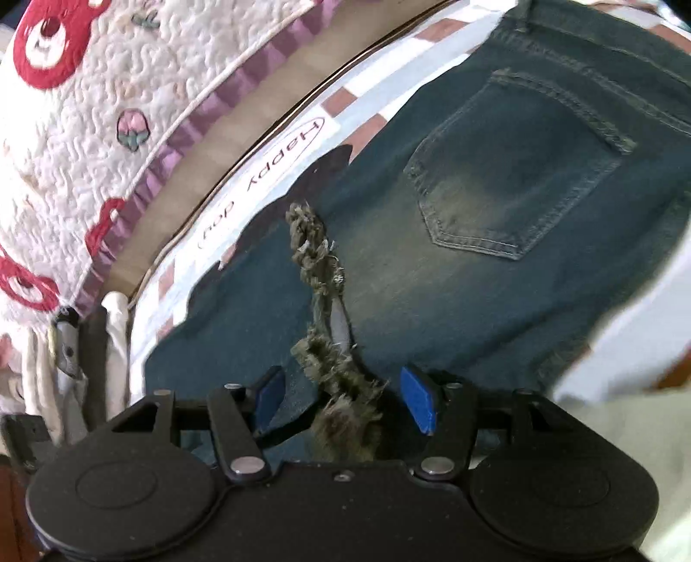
- Find the depth of point <151, 110>.
- about 384 millimeters
- Point <518, 348> is how far from point <489, 384>?
- about 24 millimeters
- Which is closer to the camera if you compare point <210, 118> and point <489, 384>?
- point <489, 384>
- Next: point <518, 348> or point <439, 301>, which is closer to the camera?
- point <518, 348>
- i need the depth for point <83, 247>
- about 507 millimeters
